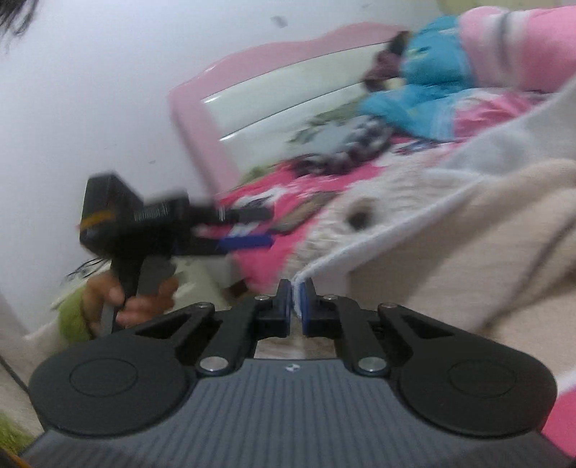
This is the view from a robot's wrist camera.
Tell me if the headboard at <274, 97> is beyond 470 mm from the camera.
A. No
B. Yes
B
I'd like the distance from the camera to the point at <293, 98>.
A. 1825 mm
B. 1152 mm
B
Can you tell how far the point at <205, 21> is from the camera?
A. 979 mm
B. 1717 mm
A
